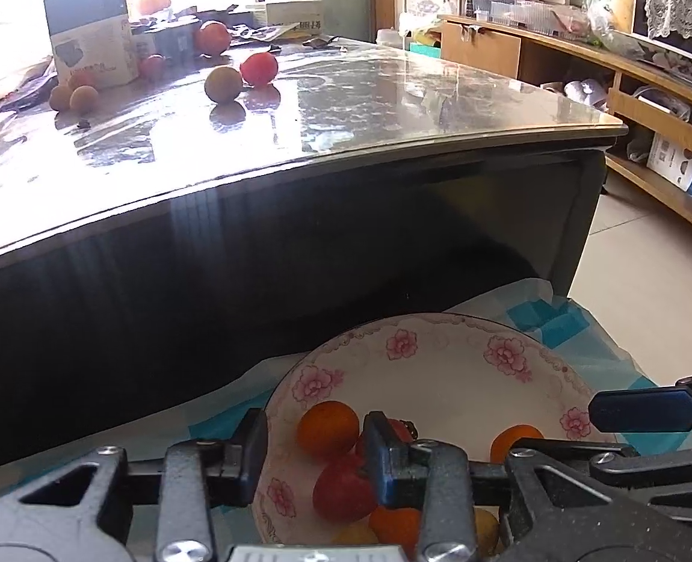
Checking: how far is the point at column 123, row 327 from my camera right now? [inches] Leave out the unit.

7.3

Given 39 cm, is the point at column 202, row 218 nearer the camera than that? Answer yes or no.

yes

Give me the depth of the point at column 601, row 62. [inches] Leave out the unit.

38.4

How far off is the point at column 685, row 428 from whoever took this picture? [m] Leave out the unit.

0.128

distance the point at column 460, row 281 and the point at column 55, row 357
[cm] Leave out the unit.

24.1

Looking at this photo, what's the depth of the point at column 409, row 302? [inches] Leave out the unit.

10.9

